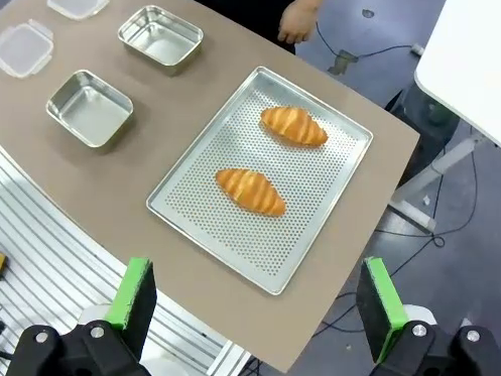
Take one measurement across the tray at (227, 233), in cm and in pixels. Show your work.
True size ≈ 30.8 cm
Edge pixels: (201, 133), (327, 217)
Size in the image = sqrt((327 - 201)^2 + (217 - 133)^2) = 151 px
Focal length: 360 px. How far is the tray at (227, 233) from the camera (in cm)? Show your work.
Depth = focal length * true size / size in the image = 360 * 30.8 / 151 = 73.4 cm
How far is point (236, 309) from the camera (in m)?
0.625
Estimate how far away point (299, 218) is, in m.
0.699
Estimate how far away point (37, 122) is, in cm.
72.9
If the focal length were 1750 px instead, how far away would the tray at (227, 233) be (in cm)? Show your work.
Depth = focal length * true size / size in the image = 1750 * 30.8 / 151 = 357.0 cm
